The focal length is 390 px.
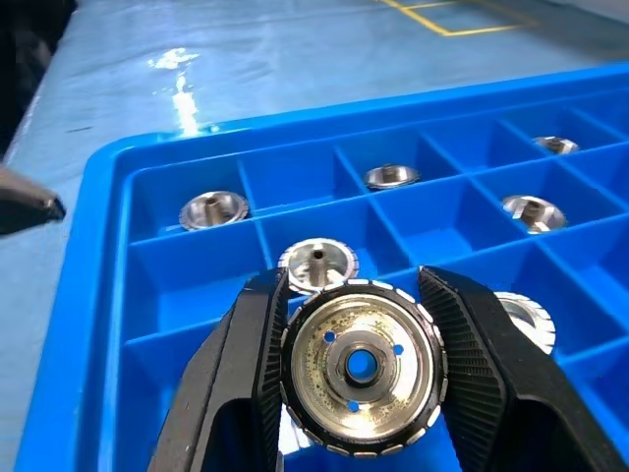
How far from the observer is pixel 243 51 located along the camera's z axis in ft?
1.62

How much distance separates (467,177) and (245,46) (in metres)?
0.41

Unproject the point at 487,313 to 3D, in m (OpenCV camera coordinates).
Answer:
(0.034, 0.015, 0.074)

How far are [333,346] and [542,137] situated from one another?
0.23 m

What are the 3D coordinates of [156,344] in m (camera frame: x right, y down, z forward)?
(-0.048, 0.035, 0.122)

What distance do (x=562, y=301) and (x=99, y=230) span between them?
0.602 ft

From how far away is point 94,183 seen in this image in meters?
0.16

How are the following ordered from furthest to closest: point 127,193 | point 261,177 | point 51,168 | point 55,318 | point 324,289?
point 51,168, point 261,177, point 127,193, point 55,318, point 324,289

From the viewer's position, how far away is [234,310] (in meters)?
0.08

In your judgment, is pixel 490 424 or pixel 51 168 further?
pixel 51 168

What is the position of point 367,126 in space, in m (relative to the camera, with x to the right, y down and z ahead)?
(0.031, -0.059, 0.209)

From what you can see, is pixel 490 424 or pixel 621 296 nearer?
pixel 490 424

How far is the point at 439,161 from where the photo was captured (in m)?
0.21

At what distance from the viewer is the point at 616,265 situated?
0.623 feet

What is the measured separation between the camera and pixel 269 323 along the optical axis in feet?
0.24

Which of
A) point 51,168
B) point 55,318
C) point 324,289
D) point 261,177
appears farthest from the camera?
point 51,168

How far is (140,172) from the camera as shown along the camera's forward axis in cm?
18.4

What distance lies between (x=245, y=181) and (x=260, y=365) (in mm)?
145

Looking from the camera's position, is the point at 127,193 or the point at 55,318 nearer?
the point at 55,318

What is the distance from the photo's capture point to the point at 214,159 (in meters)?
0.19

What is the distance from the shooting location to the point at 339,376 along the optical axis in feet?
0.26

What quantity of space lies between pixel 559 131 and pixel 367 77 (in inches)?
9.23

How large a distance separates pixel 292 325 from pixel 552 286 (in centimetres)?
13.1
